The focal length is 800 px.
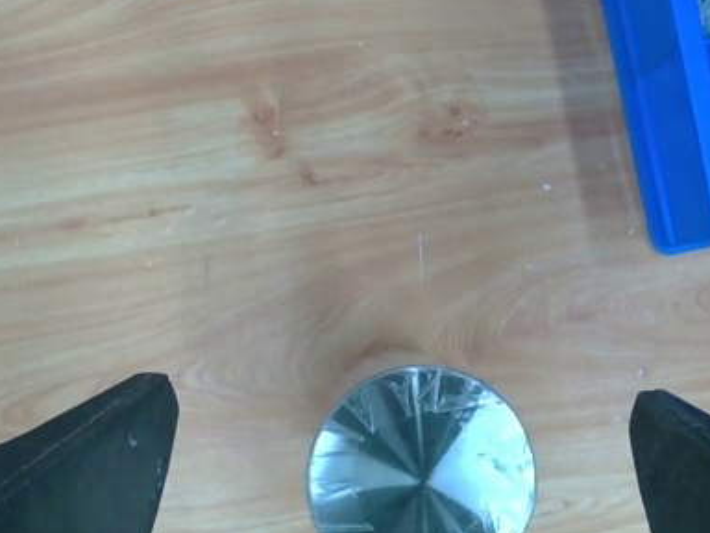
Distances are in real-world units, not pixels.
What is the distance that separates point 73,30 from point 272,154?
0.369 feet

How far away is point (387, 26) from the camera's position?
396mm

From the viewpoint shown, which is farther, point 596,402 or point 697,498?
point 596,402

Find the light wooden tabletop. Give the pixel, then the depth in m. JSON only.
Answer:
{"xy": [65, 124], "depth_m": 0.393}

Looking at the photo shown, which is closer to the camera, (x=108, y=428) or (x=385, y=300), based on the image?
(x=108, y=428)

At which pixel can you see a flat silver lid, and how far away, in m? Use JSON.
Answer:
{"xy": [418, 480], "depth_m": 0.233}

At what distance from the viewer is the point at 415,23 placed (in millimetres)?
396

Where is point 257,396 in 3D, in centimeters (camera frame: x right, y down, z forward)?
(-4.6, 6.3, 38.7)

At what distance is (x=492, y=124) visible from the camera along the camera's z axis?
1.290 ft

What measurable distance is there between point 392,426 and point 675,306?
21.7 cm

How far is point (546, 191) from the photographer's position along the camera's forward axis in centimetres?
39.1

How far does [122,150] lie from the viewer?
1.287 feet

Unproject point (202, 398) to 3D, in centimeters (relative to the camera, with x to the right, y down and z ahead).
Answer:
(-7.3, 6.4, 38.6)

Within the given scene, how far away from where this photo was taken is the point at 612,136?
39.3cm

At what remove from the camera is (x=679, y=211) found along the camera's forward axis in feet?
1.17

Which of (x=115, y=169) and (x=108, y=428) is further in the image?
(x=115, y=169)

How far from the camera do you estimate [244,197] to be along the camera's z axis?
39.1cm

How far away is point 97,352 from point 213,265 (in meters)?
0.07

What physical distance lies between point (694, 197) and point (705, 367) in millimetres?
98
